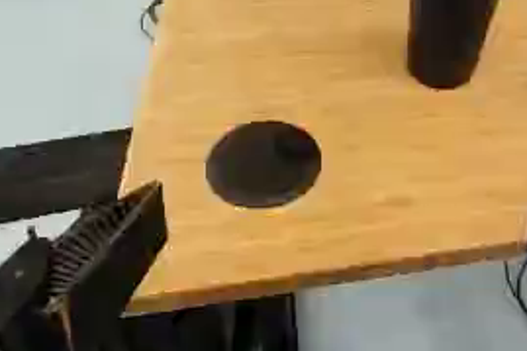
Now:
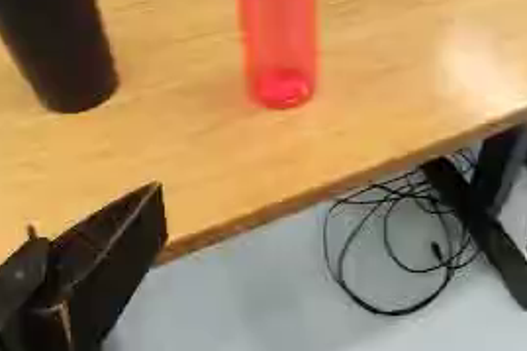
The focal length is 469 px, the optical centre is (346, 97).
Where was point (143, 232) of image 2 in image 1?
on the gripper
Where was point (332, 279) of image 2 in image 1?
[513, 299]
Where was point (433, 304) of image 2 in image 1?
out of view
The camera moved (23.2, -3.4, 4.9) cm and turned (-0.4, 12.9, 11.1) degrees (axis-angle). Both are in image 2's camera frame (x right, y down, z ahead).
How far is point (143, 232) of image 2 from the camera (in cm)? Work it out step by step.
In image 1: it moves with the camera, so can't triangulate
Depth by eye: about 16.5 cm
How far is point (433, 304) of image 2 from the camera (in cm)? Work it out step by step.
In image 1: out of view, so can't triangulate
Depth by eye: about 101.7 cm
